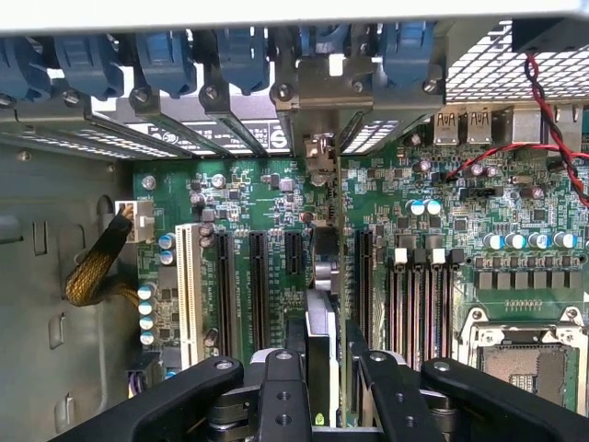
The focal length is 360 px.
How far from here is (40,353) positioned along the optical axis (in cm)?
15.0

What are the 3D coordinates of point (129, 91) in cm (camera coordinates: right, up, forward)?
(-4.7, 3.8, 10.2)

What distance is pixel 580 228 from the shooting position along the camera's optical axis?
0.684ft

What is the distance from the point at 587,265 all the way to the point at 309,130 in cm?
19.2

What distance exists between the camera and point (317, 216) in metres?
0.214

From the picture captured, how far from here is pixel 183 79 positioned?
0.092 m

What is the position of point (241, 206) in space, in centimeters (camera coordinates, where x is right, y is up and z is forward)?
(-3.1, 1.1, 21.4)

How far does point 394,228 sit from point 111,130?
154 mm

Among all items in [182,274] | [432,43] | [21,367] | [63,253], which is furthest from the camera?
[182,274]

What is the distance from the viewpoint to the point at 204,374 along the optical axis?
10.0 centimetres

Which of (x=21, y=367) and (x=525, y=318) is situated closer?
(x=21, y=367)

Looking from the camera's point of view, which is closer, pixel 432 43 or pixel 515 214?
pixel 432 43

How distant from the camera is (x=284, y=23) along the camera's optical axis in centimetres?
6.1

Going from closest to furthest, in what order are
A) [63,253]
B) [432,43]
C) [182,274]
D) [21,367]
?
[432,43] → [21,367] → [63,253] → [182,274]

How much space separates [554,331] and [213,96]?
229 mm

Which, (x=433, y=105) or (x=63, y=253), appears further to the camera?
(x=63, y=253)

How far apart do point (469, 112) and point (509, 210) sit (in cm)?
6.3

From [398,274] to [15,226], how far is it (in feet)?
0.612

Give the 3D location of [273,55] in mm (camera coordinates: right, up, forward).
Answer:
(-5, 46, 97)

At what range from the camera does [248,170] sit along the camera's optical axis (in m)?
0.213

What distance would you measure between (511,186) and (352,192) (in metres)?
0.092

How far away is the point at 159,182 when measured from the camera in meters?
0.215

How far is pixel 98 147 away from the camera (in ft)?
0.512
